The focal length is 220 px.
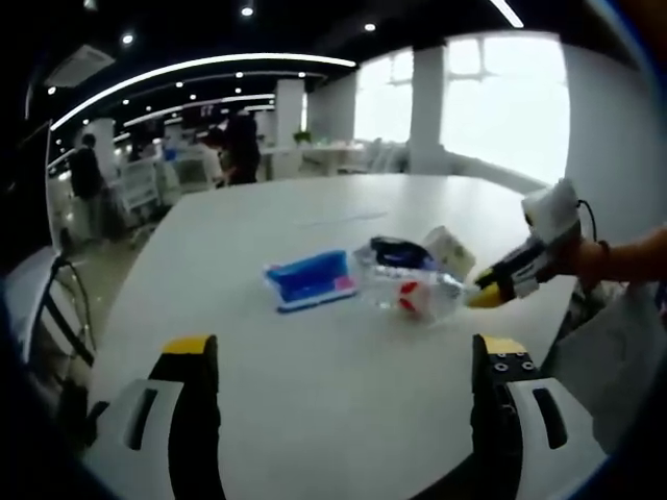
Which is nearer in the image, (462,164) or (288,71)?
(462,164)

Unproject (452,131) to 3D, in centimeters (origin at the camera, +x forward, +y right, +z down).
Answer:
(235.8, 143.9, -146.1)

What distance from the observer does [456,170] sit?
241.2 cm

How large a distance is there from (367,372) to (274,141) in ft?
19.21

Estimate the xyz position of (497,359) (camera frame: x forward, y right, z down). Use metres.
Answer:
(0.069, 0.068, 0.051)

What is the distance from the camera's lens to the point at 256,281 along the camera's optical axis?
355 millimetres

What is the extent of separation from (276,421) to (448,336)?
239 millimetres

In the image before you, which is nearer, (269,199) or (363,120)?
(269,199)

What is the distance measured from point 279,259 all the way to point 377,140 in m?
2.69

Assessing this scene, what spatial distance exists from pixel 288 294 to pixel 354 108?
4816 millimetres

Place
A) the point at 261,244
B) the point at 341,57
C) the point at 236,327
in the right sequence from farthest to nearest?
1. the point at 341,57
2. the point at 261,244
3. the point at 236,327

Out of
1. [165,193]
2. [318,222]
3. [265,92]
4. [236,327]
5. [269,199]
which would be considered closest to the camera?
[236,327]

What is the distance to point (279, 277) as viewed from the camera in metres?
0.32

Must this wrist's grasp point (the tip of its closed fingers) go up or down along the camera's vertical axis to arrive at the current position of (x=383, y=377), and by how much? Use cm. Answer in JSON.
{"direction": "down", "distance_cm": 9.9}

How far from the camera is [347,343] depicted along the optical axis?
0.841ft

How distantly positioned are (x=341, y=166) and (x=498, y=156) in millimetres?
2312

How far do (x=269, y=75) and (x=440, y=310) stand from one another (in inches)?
231.85

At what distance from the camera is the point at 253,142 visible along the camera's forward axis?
7.558 ft

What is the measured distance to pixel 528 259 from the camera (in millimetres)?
222

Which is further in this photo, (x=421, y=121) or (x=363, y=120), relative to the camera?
(x=363, y=120)

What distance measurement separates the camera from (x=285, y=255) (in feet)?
1.43

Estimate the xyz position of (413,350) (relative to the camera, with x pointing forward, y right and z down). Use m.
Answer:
(0.244, 0.089, 0.134)

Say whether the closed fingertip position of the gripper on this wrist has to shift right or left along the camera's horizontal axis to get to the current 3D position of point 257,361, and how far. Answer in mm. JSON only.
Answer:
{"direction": "left", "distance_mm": 97}

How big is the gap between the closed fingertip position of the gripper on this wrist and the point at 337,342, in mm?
151

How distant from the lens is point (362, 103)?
387.2 centimetres

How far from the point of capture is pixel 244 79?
157.05 inches

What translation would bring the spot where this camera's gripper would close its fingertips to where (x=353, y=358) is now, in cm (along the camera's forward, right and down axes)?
(11.1, 1.6, 8.5)
